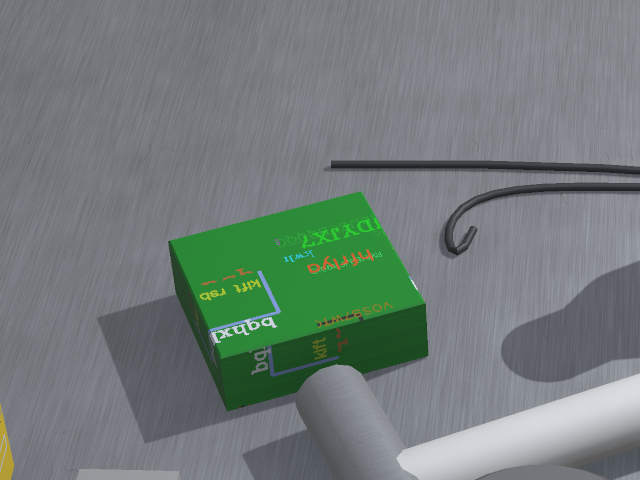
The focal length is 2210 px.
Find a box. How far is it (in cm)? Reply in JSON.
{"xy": [297, 298], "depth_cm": 82.1}
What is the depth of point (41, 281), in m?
0.884
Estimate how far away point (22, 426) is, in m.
0.819
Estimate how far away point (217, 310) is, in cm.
81.9
